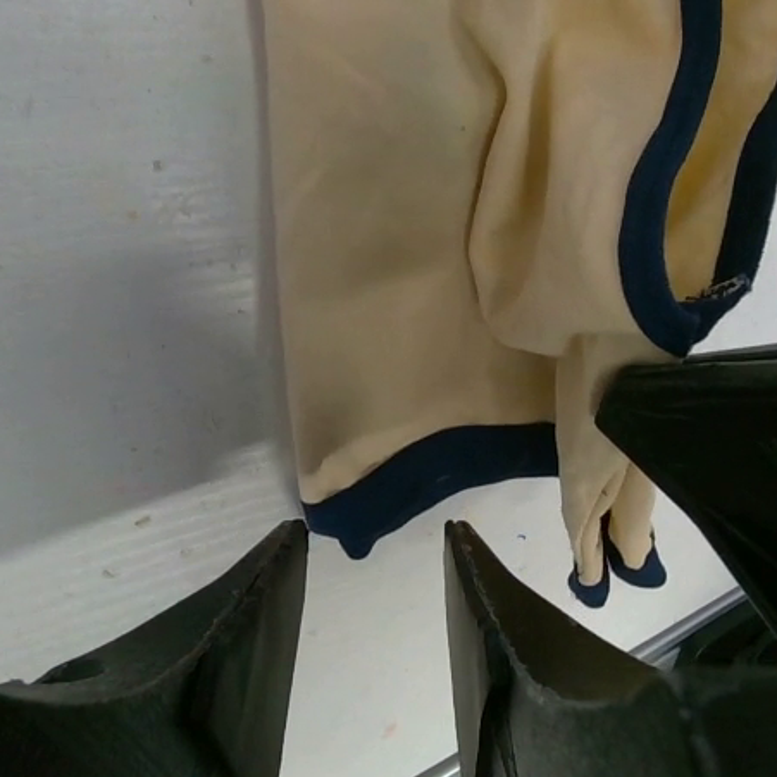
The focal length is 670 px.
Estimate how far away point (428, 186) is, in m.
0.149
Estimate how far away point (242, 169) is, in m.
0.131
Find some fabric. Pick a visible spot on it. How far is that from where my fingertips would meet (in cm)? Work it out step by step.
Where the fingertips would meet: pixel (377, 530), depth ≈ 14.8 cm
Fabric: pixel (524, 197), depth ≈ 15.0 cm
Forward = object depth − fingertip depth = 15.0 − 14.8 = 0.2 cm
Right of the fingertips ≈ 3.3 cm
Down from the fingertips ≈ -7.4 cm
Straight-line distance = √(forward² + right² + down²) = √(0.2² + 3.3² + (-7.4)²) = 8.1 cm
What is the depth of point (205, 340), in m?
0.144
